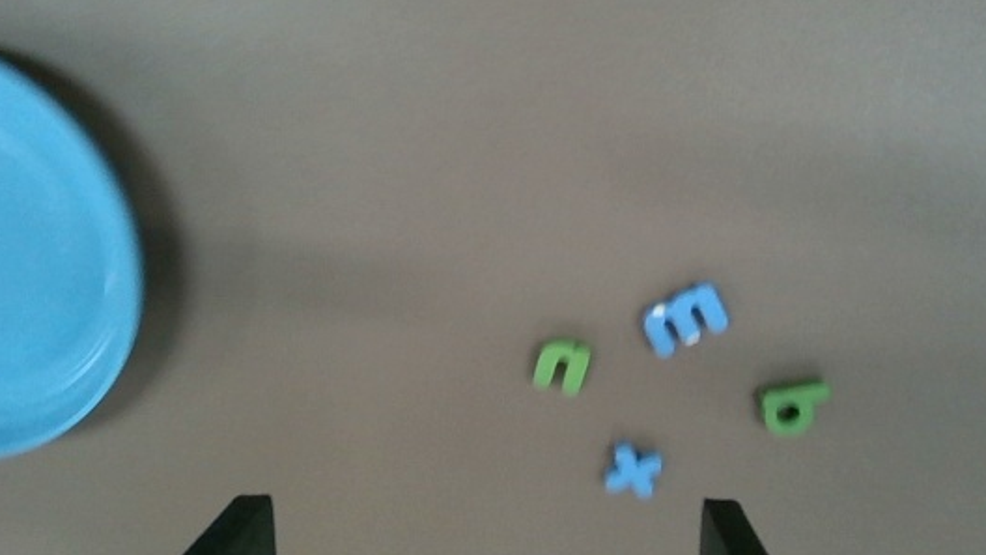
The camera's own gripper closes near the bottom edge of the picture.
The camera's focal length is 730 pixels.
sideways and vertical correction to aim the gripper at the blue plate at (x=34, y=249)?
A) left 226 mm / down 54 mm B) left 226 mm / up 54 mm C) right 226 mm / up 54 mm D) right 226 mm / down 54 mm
B
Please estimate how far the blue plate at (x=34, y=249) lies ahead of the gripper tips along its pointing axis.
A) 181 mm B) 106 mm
A
